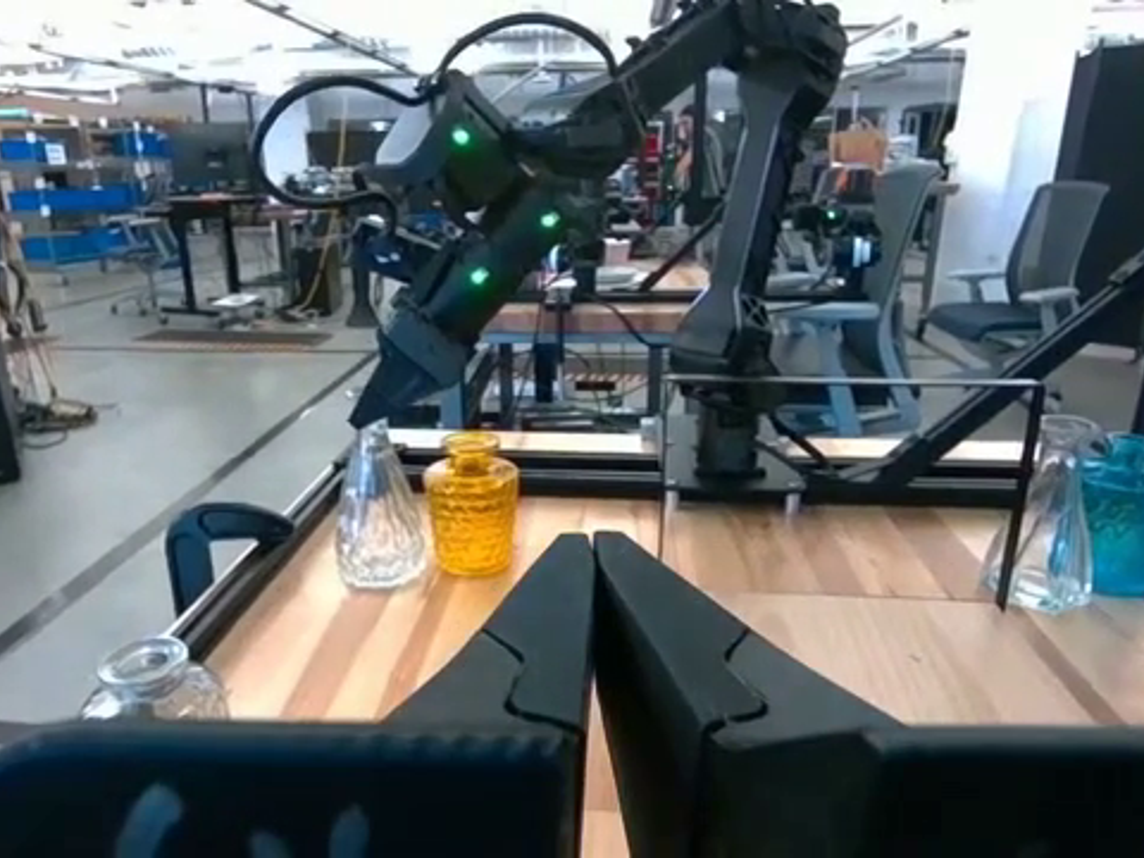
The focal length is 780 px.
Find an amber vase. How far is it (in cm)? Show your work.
Position in the image: (470, 480)
Endpoints: (471, 432), (471, 575)
Apparent size = 575 − 432 = 143 px
True size ≈ 11.0 cm
Distance = focal length × true size / apparent size = 780 × 11.0 / 143 = 60.0 cm
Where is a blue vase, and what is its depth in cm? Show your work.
Position in the image: (1128, 489)
Endpoints: (1130, 434), (1130, 597)
Apparent size = 597 − 434 = 163 px
True size ≈ 11.5 cm
Distance = focal length × true size / apparent size = 780 × 11.5 / 163 = 55.0 cm
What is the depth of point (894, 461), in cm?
69.3
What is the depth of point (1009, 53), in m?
4.030
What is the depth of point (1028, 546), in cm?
54.0
